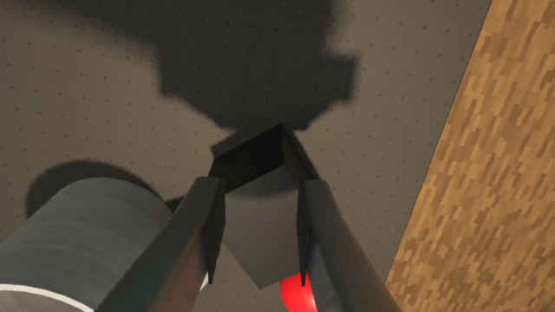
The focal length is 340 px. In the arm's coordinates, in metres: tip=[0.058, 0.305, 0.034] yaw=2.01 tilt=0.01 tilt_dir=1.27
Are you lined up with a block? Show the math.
Block: pixel (263, 204)
Where the gripper would land: (262, 176)
Offset right in the image ≈ -0.001 m
Offset up in the image ≈ -0.015 m
Image right, in the arm's axes = (cos(yaw), sin(yaw)) = (cos(2.01), sin(2.01)) = (-0.425, 0.905)
Image up, in the arm's axes = (-sin(yaw), cos(yaw)) = (-0.905, -0.425)
Move = offset right * image right + offset up * image up = -0.001 * (-0.425, 0.905) + (-0.015) * (-0.905, -0.425) = (0.014, 0.005) m
Goal = tip + move = (0.058, 0.305) + (0.014, 0.005) = (0.072, 0.310) m
Length of the move = sqrt(0.014^2 + 0.005^2) = 0.015 m
Lined up (within 0.02 m)? 0.015 < 0.02, so yes
